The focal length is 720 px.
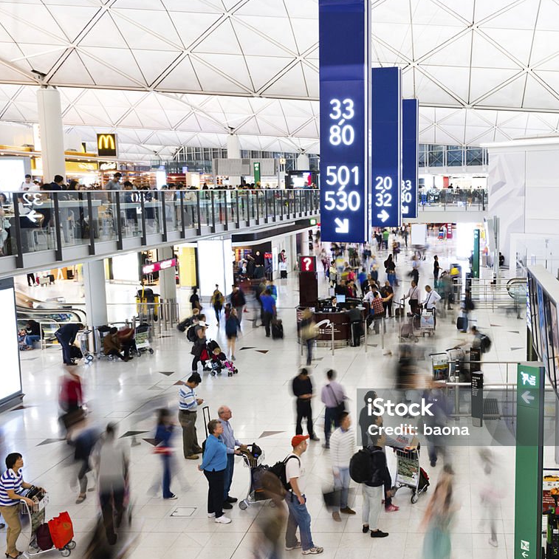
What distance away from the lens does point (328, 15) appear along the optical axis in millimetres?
12178

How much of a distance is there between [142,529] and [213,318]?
20103 millimetres

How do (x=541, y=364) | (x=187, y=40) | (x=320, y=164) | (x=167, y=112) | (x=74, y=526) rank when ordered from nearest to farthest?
1. (x=541, y=364)
2. (x=74, y=526)
3. (x=320, y=164)
4. (x=187, y=40)
5. (x=167, y=112)

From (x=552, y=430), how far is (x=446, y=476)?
6651 millimetres

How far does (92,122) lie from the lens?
195 ft

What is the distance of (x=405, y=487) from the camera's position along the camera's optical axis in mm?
11587

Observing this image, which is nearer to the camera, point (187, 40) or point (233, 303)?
point (233, 303)

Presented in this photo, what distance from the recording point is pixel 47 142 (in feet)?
87.0

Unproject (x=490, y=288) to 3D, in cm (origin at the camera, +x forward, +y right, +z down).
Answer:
(3199, 940, 40)

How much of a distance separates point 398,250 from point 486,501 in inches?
2032

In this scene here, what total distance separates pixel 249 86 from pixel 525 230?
17.2m

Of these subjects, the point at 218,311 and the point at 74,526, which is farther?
the point at 218,311

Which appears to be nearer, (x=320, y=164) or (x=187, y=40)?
(x=320, y=164)

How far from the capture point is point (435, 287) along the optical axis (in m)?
31.1

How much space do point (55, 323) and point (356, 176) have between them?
16673mm

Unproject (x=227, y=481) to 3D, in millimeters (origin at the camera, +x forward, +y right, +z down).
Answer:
(10995, -793, 3104)

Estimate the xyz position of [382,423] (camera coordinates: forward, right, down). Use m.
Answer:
(11.33, 1.63, 2.28)

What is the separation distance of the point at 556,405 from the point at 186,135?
6576 cm

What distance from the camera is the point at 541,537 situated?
8.73 m

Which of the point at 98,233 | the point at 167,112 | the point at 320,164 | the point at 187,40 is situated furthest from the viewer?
the point at 167,112

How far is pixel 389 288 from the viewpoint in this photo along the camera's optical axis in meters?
28.0

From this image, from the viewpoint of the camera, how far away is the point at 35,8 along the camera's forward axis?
33.8 m

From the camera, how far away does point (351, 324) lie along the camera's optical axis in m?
24.0
